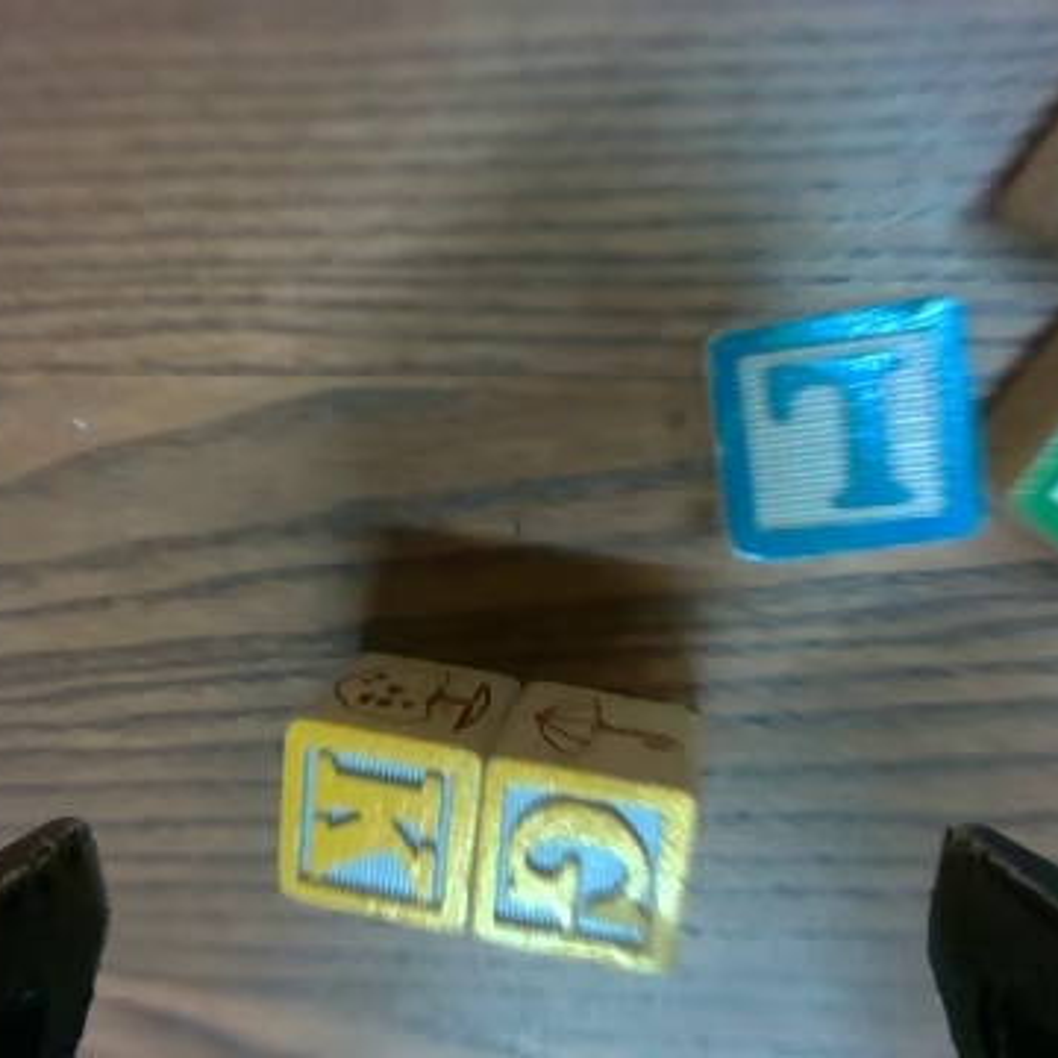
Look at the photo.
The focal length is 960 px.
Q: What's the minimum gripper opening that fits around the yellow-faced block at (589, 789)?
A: 2.9cm
